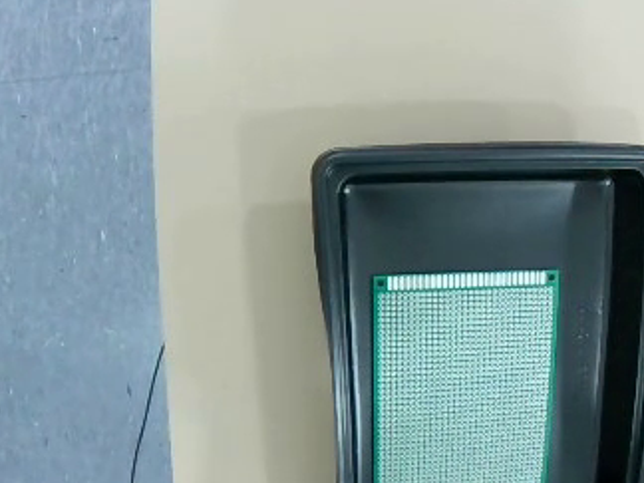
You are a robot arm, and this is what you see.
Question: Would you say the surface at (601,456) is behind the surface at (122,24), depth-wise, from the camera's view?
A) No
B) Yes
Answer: A

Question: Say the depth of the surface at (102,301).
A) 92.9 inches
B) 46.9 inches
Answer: B

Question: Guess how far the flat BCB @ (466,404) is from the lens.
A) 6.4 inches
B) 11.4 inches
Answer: B

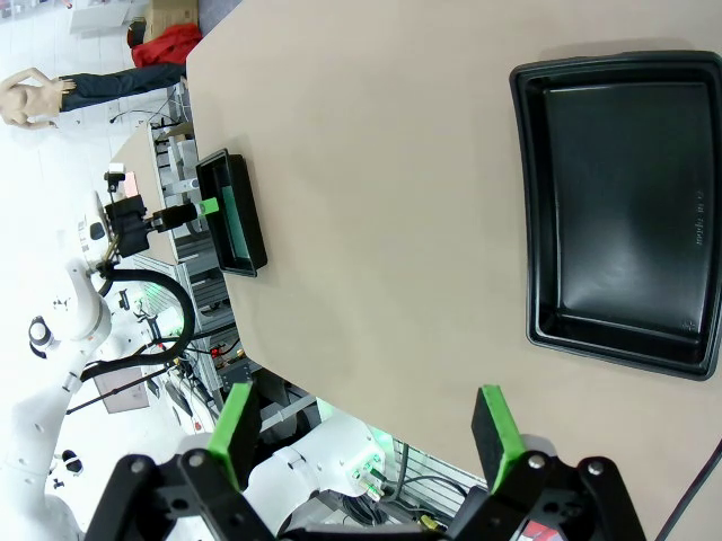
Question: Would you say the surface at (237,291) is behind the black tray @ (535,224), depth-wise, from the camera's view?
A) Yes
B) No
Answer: A

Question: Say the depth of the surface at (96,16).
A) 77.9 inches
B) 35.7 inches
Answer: A

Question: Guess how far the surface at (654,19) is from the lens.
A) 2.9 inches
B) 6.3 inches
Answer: B

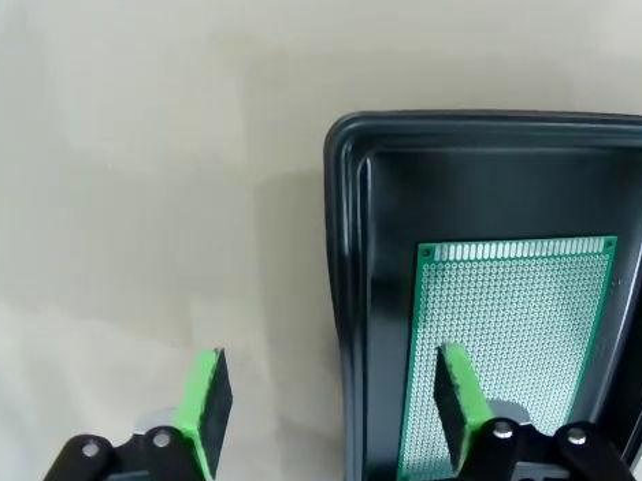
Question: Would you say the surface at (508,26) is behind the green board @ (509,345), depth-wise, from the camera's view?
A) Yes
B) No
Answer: B

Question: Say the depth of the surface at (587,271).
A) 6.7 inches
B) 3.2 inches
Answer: A

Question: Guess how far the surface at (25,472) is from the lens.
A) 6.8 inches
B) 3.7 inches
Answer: A

